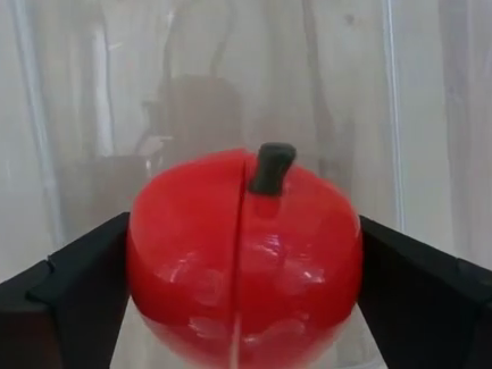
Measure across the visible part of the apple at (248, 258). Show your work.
Real size ≈ 5.1 cm
Opposite edges: (127, 258), (360, 258)
Size in the image = 360 - 127 = 233 px
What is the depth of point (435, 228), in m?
0.127
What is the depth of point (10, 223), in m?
0.122
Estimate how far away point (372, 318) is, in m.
0.090
